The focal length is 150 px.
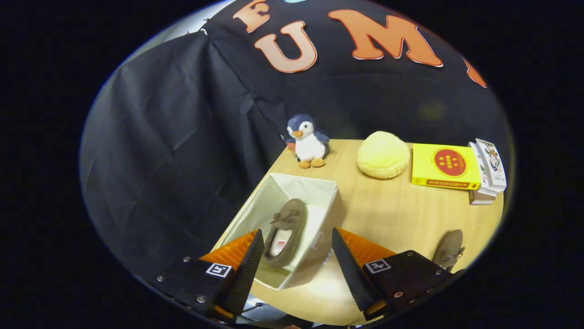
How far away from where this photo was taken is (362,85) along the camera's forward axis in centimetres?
45.9

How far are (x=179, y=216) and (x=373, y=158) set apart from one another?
3.173 feet

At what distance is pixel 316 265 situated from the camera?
27.7cm

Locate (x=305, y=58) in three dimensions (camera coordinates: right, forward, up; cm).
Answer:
(4.0, 46.8, 55.0)

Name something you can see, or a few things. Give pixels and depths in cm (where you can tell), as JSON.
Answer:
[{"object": "yellow box", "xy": [445, 167]}, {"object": "brown moccasin shoe", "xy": [286, 230], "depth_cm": 37.7}, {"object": "plush penguin", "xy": [306, 141], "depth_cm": 53.1}, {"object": "round yellow cushion", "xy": [382, 154], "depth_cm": 36.4}, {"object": "open cream fabric storage box", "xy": [315, 189], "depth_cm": 34.0}]

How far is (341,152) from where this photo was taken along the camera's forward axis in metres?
0.58

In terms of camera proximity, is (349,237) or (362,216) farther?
(362,216)

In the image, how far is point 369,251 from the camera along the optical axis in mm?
88

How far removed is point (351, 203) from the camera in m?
0.42

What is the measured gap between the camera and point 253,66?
2.031ft

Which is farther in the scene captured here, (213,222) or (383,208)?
(213,222)

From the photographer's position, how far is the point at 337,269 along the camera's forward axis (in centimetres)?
28.6

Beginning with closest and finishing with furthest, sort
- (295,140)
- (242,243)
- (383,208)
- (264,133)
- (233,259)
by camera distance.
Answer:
(233,259) → (242,243) → (383,208) → (295,140) → (264,133)

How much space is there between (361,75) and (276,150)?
2.585ft

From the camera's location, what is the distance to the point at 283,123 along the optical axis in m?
0.92

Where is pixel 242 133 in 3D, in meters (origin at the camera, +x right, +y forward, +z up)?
(-0.349, 0.889, 0.271)

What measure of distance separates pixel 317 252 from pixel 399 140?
42.1cm

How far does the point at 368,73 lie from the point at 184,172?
1.01m
